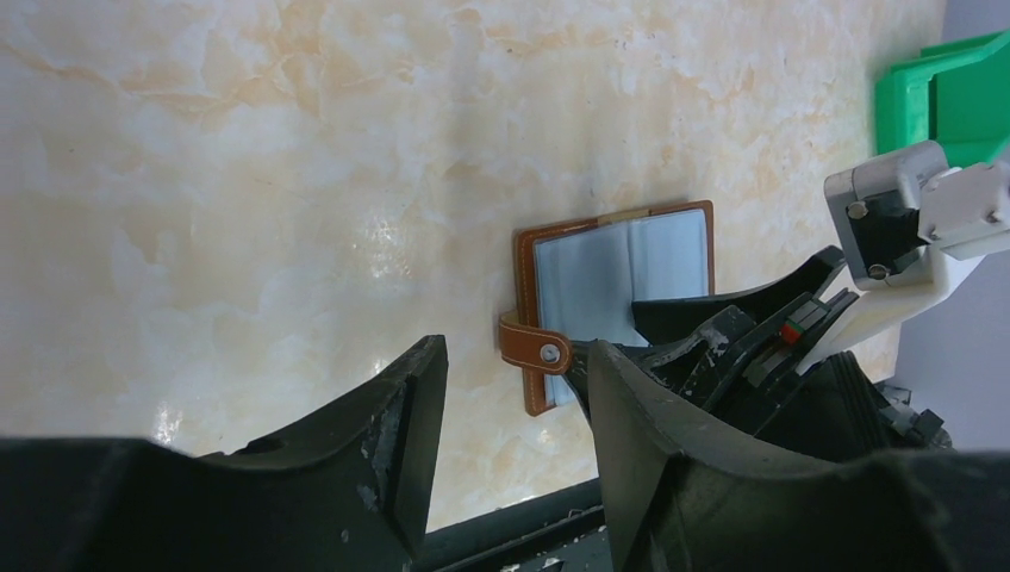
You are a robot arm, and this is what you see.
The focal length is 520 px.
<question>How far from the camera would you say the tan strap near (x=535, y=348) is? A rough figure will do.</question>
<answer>It's about 0.25m away.</answer>
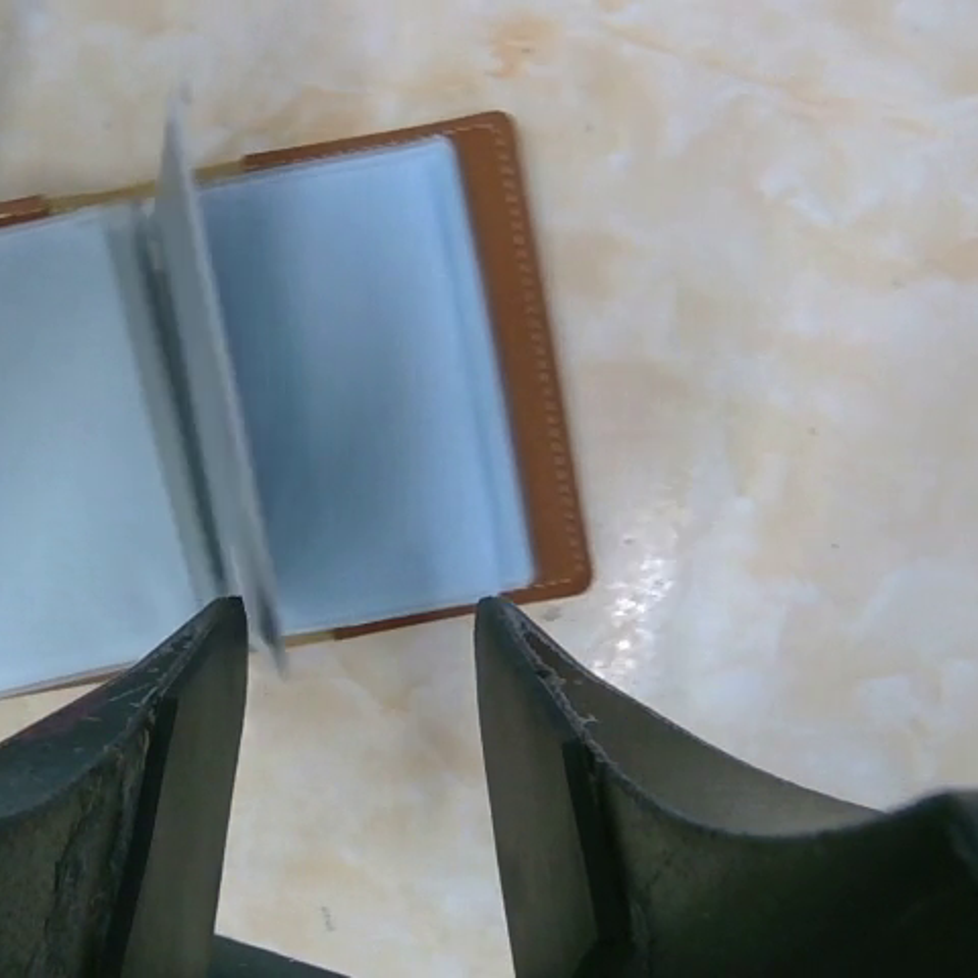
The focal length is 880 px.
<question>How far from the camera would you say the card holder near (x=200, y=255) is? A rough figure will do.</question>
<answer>It's about 0.16m away.</answer>
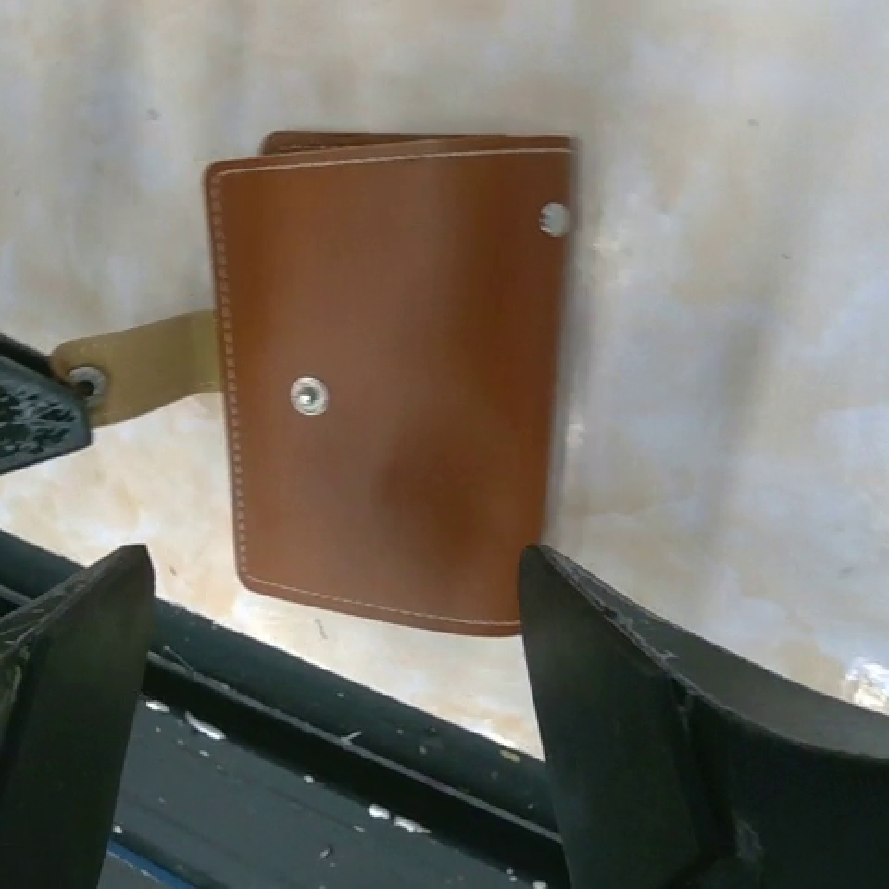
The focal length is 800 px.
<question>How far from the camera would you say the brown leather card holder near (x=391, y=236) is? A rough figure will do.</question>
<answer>It's about 0.16m away.</answer>
